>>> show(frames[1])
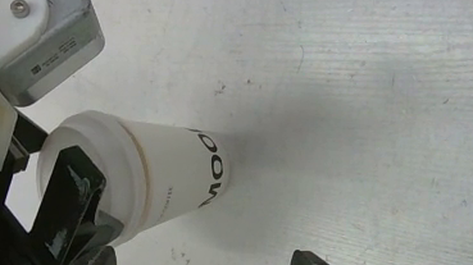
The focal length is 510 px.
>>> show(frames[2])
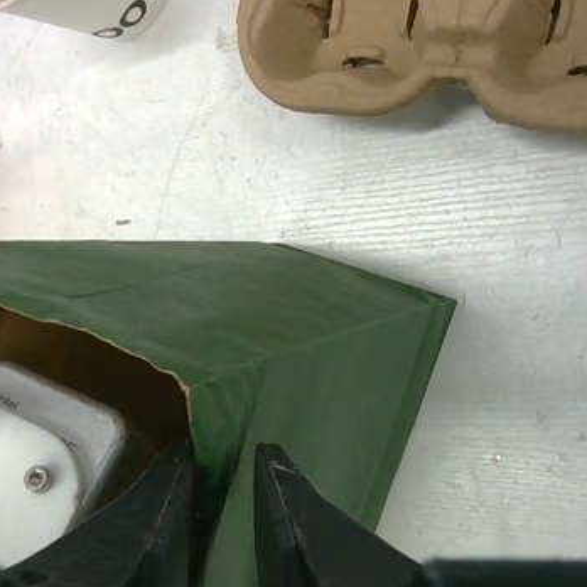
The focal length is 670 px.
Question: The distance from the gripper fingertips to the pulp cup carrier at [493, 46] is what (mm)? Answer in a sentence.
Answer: That's about 233 millimetres.

